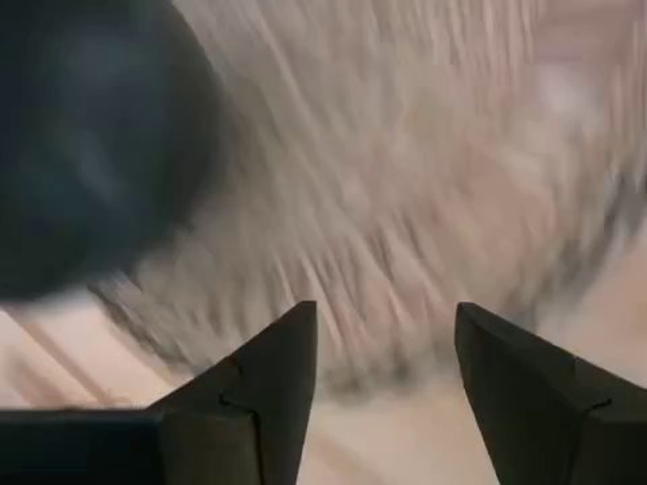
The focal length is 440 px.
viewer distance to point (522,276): 16.3 centimeters
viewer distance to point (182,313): 25.4 centimeters
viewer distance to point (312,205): 20.9 centimeters
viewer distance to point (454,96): 17.4 centimeters
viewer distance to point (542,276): 15.9 centimeters
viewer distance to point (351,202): 19.9 centimeters
